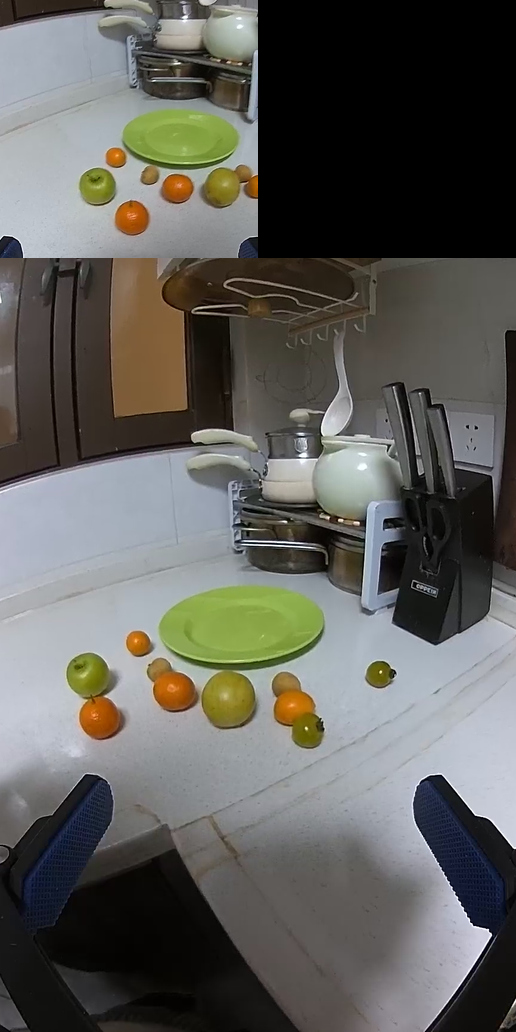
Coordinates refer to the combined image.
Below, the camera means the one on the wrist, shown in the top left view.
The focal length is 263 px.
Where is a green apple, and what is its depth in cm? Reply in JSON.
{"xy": [96, 185], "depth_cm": 33.6}
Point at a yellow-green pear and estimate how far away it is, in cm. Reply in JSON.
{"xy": [222, 187], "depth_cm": 31.9}
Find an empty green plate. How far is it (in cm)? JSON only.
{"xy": [180, 137], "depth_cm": 50.4}
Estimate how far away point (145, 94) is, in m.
0.747
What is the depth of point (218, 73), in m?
0.599
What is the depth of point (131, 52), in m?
0.718
